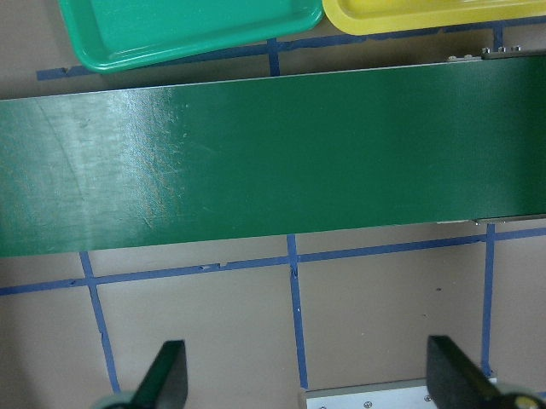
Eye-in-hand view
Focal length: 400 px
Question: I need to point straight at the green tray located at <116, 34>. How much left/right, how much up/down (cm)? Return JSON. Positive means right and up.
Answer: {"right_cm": -17.4, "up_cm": 20.3}

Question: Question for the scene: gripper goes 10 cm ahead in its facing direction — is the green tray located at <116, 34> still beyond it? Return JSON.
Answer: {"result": true}

